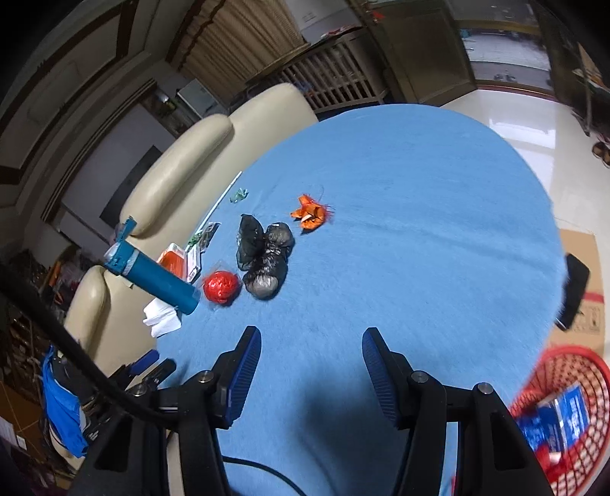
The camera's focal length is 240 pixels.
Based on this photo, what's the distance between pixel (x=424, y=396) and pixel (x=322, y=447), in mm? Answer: approx. 187 millimetres
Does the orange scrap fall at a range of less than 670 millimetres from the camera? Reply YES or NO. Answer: YES
